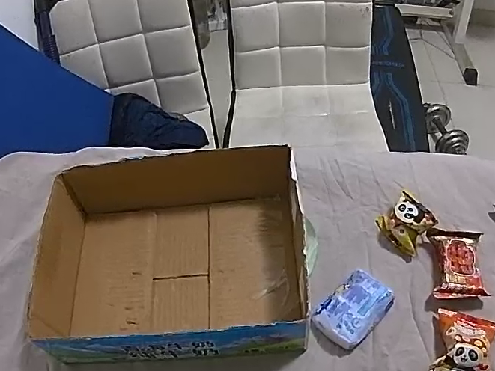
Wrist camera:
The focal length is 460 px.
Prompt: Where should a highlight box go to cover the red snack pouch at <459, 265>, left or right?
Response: Right

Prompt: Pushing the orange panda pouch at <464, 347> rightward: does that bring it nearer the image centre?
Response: No

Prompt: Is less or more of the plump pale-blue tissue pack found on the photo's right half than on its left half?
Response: More

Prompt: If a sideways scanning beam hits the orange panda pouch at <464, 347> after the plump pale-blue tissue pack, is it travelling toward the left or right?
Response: Right

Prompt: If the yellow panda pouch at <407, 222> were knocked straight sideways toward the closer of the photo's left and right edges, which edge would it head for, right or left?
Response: Right

